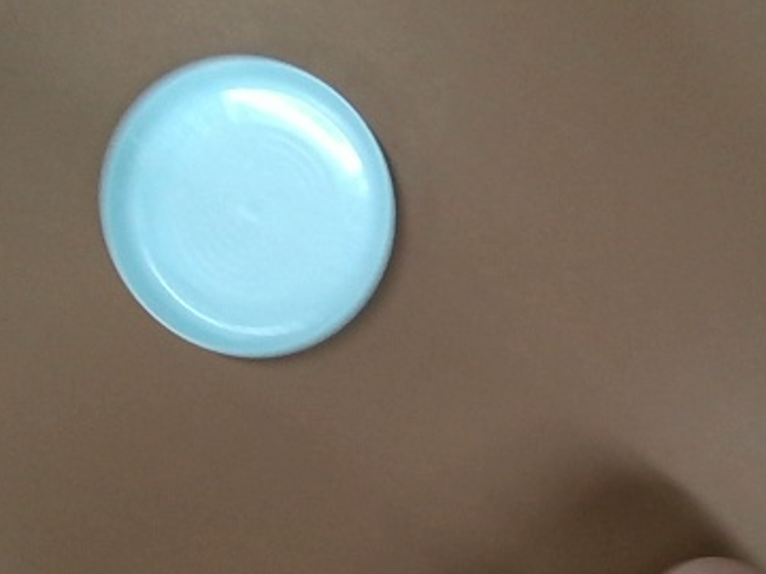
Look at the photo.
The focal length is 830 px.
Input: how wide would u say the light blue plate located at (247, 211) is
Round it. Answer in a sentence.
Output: Edge to edge, the light blue plate located at (247, 211) spans 0.19 metres.
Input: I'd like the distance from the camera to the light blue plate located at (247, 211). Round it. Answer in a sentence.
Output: The estimated depth of the light blue plate located at (247, 211) from the camera is 0.54 metres.
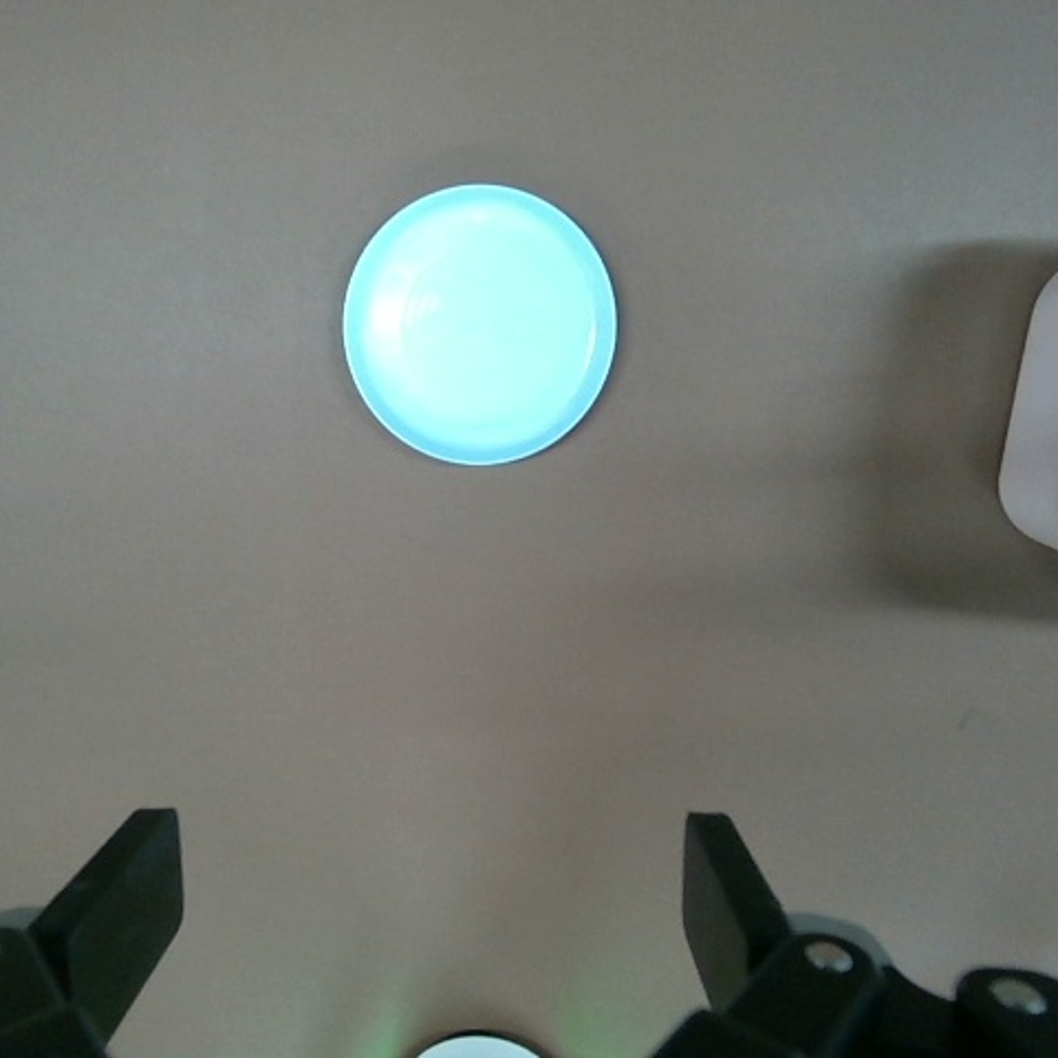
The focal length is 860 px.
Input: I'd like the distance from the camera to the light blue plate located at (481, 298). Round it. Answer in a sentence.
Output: The estimated depth of the light blue plate located at (481, 298) from the camera is 0.59 metres.
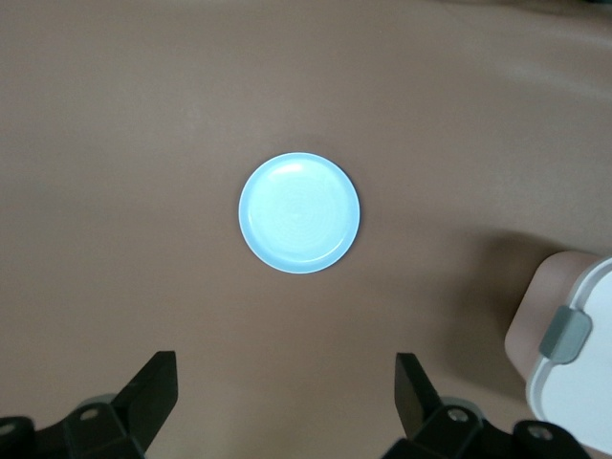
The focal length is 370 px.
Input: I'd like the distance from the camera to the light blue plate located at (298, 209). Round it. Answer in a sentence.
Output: The estimated depth of the light blue plate located at (298, 209) from the camera is 0.58 metres.
